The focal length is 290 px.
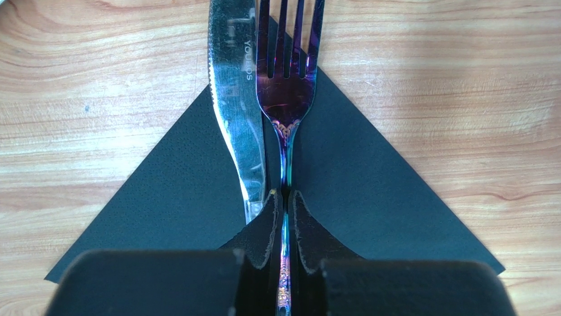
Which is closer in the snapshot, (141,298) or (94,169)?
(141,298)

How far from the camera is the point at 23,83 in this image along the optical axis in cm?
13.8

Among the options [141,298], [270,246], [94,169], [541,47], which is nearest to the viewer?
[141,298]

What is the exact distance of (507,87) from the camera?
134 millimetres

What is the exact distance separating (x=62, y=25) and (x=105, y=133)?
0.161 ft

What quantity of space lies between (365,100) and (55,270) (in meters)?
0.21

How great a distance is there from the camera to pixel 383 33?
0.13 metres

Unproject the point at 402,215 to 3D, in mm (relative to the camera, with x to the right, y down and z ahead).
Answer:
(68, 32, 161)

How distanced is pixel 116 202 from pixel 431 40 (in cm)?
17.7

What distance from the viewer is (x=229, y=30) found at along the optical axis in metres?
0.12

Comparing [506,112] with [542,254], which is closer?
[506,112]

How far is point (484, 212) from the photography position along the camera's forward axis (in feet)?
0.53

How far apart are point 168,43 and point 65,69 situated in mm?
50

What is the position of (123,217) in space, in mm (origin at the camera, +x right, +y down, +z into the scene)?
(-88, 33, 165)

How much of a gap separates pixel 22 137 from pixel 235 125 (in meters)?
0.11

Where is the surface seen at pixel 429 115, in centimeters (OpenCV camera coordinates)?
(7.3, -2.1, 14.0)

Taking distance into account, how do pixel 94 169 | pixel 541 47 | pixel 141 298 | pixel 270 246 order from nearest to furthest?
pixel 141 298, pixel 270 246, pixel 541 47, pixel 94 169

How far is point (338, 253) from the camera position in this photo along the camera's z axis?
76 millimetres

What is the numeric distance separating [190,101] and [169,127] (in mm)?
17

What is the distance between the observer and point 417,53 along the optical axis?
129 mm

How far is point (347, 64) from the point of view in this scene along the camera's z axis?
0.431 feet

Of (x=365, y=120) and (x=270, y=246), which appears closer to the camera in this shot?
(x=270, y=246)

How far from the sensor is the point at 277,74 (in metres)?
0.13
